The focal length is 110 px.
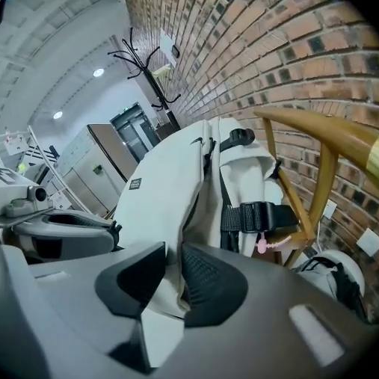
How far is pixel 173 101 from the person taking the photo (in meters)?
0.727

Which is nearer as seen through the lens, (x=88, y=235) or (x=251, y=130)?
(x=88, y=235)

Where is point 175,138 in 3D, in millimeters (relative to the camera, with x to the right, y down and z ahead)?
(-32, -129, 268)

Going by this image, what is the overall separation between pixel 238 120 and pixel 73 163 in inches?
114.25

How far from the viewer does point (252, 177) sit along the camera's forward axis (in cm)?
14.2

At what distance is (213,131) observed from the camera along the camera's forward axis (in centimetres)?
20.6

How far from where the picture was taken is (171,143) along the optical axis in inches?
10.54

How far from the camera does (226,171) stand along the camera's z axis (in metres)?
0.146

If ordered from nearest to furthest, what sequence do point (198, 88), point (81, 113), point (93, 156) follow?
point (198, 88) < point (93, 156) < point (81, 113)

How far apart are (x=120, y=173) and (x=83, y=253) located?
233.9 centimetres

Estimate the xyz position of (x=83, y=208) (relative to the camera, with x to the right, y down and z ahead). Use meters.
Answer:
(-1.322, 0.253, 1.051)

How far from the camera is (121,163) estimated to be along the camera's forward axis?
7.062 ft

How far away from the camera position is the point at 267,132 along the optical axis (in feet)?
0.818

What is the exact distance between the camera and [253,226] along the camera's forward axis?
10.0cm

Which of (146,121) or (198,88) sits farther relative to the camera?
(146,121)

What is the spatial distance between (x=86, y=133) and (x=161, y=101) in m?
1.906

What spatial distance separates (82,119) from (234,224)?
215.87 inches
